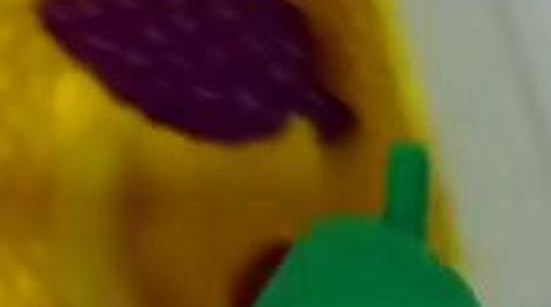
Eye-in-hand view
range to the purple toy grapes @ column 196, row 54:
31.5 centimeters.
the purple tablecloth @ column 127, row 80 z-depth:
Not in frame.
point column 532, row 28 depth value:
32.3 centimeters.
